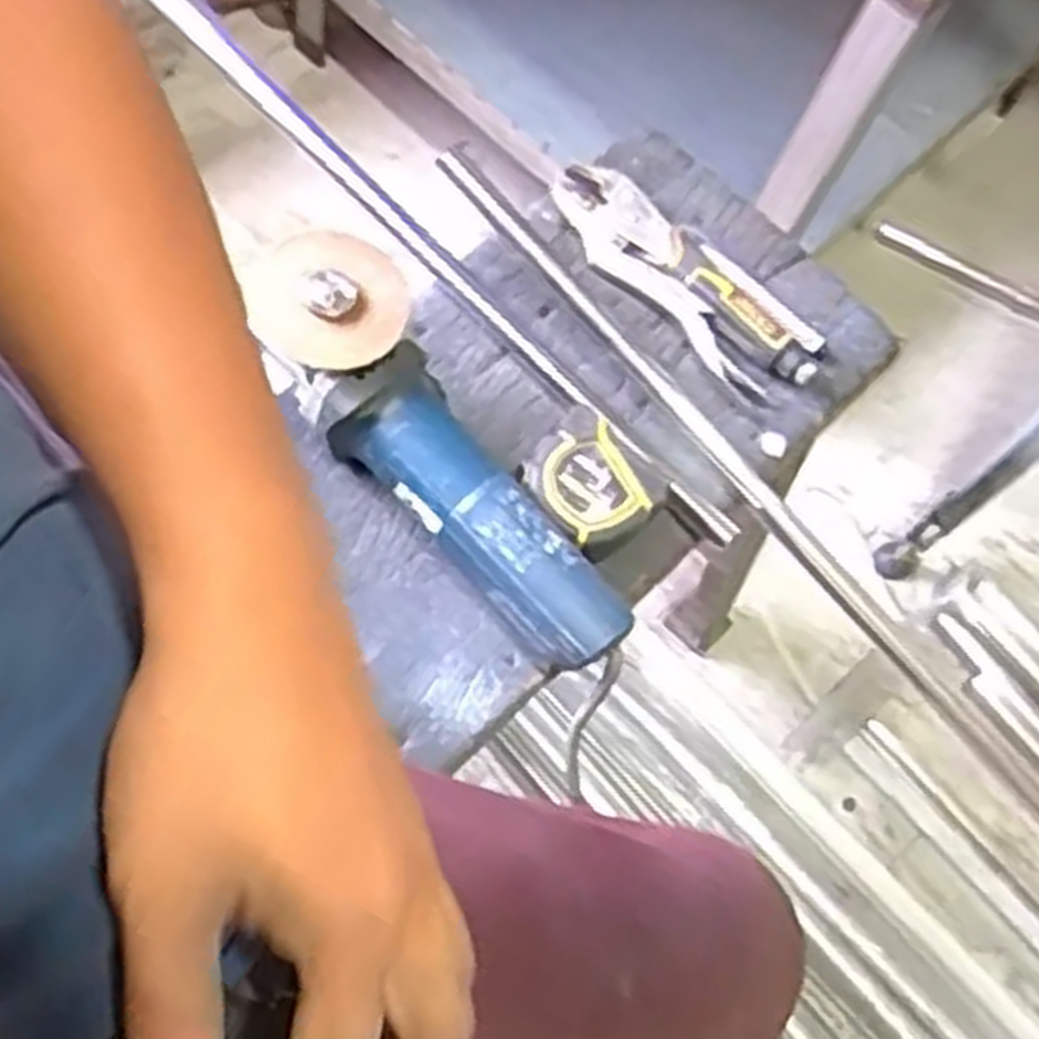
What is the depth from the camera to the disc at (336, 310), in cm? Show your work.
Opposite edges: (245, 302), (411, 302)
Real size across the view ~ 9.6 cm
Size in the image = 411 - 245 = 166 px
Focal length ~ 1190 px
Distance from the camera = focal length * real size / size in the image = 1190 * 9.6 / 166 = 68.8 cm
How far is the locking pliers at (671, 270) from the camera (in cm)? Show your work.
Opposite edges: (557, 179), (806, 386)
Real size across the view ~ 21.9 cm
Size in the image = sqrt((806 - 557)**2 + (386 - 179)**2) = 324 px
Distance from the camera = focal length * real size / size in the image = 1190 * 21.9 / 324 = 80.4 cm
